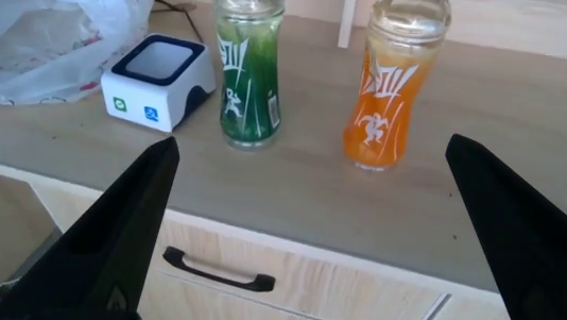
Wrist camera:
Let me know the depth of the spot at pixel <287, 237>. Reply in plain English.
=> The camera is 0.336m from the spot at pixel <287, 237>.
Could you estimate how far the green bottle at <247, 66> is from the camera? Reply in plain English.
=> I'd estimate 0.335m.
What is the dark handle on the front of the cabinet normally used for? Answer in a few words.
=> Pulling the drawer open
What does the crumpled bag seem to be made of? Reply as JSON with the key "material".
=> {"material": "plastic"}
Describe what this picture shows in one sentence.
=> A gripper's two dark fingers reach toward a countertop that holds a green bottle, an orange bottle, a small white and dark blue device and a plastic bag.
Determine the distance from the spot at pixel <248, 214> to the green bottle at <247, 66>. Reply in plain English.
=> Somewhere around 0.146m.
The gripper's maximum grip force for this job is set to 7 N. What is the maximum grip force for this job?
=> The maximum grip force is 7 N.
